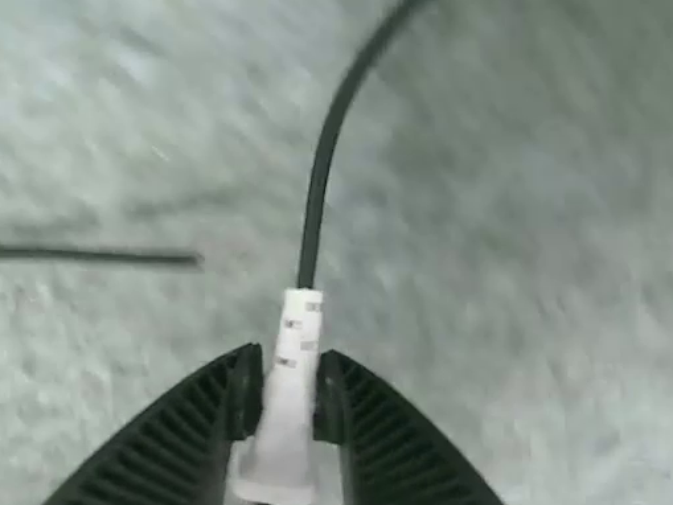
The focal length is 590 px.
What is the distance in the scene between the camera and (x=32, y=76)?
0.14 m

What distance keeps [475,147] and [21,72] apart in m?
0.11

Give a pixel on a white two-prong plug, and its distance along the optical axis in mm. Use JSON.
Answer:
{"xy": [282, 410], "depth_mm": 124}

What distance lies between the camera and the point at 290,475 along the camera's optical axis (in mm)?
122

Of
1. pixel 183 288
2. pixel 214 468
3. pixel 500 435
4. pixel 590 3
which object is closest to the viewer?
pixel 214 468

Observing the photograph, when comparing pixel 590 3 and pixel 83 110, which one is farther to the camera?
pixel 83 110

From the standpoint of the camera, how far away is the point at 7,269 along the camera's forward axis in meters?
0.18

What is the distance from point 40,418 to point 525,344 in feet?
0.56

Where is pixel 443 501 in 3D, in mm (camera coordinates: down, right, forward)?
(37, 16, 89)

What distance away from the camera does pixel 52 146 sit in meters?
0.15

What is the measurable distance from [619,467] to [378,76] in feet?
0.50

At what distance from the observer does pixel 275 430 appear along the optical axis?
0.12 metres

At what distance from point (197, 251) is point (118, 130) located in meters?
0.04

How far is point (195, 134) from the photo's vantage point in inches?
5.89

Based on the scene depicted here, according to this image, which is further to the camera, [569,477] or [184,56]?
[569,477]

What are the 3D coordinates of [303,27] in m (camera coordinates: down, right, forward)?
(-0.050, -0.007, 0.134)

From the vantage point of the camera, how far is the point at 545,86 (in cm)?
13.8

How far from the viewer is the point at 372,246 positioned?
163 millimetres
